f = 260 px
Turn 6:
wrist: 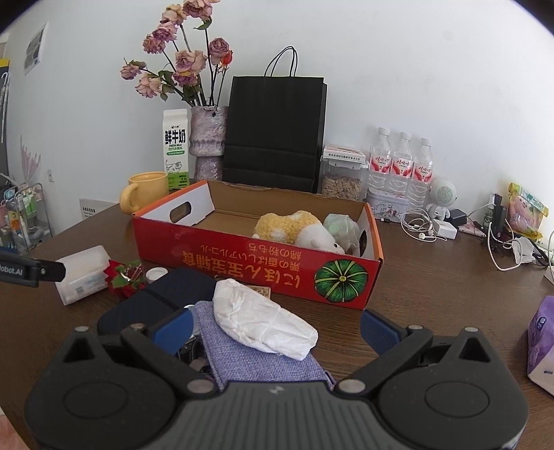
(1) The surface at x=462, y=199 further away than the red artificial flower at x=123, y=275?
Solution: yes
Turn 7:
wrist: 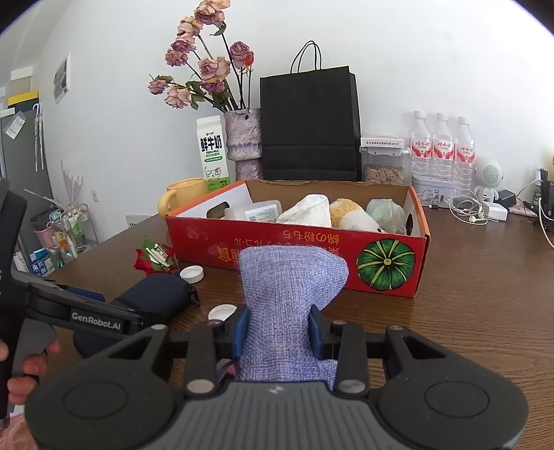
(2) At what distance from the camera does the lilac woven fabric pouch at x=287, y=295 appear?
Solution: Estimated at 5.5 in.
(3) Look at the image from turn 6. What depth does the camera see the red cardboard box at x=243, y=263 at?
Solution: Close to 11.9 in.
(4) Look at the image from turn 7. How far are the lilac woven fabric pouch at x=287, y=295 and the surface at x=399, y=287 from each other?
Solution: Approximately 6.3 in.
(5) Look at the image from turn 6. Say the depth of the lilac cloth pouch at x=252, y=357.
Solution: Estimated at 7.8 in.
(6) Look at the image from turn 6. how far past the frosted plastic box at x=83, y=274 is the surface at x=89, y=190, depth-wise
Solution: About 31.2 in.
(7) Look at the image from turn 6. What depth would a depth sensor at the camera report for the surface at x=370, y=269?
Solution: The camera is 10.4 in from the surface at x=370, y=269.
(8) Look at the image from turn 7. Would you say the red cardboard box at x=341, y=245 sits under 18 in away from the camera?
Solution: yes
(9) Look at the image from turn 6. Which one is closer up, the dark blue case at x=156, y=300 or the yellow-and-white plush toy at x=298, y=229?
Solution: Closer: the dark blue case
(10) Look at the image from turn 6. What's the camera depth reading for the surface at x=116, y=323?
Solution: That's 7.9 in.
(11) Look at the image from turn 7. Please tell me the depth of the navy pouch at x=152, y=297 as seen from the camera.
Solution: I'd say 9.4 in.
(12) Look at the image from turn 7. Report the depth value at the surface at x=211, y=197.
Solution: Around 16.7 in.
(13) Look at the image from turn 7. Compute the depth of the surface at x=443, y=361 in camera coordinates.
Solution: Roughly 2.3 in from the viewpoint.
